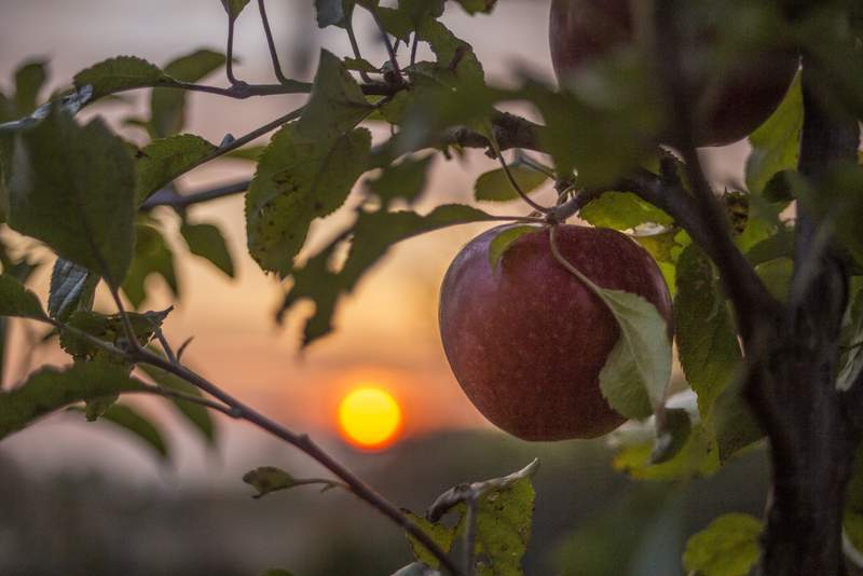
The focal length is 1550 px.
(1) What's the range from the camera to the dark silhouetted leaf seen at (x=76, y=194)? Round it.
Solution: 48 centimeters
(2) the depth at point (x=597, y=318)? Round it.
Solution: 56 centimeters
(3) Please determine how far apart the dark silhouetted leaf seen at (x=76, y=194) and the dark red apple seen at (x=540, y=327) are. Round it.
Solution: 18 centimeters
